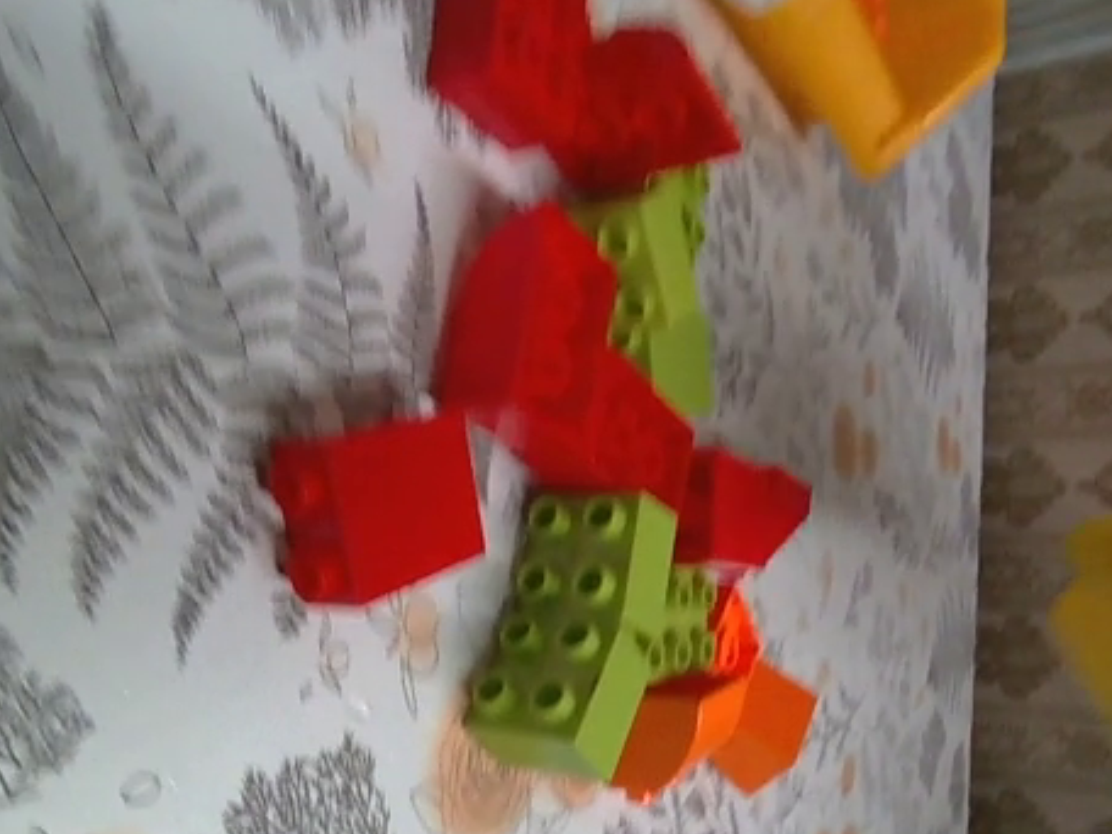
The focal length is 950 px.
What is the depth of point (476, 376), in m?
0.203
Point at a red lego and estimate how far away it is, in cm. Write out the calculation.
Position in the image: (379, 506)
Edge pixels: (285, 528), (475, 497)
Size in pixels = sqrt((475 - 285)^2 + (528 - 497)^2) = 193 px
Actual size ≈ 3.9 cm
Distance = focal length * actual size / size in pixels = 950 * 3.9 / 193 = 19.2 cm
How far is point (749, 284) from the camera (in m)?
0.359
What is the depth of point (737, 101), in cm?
34.8
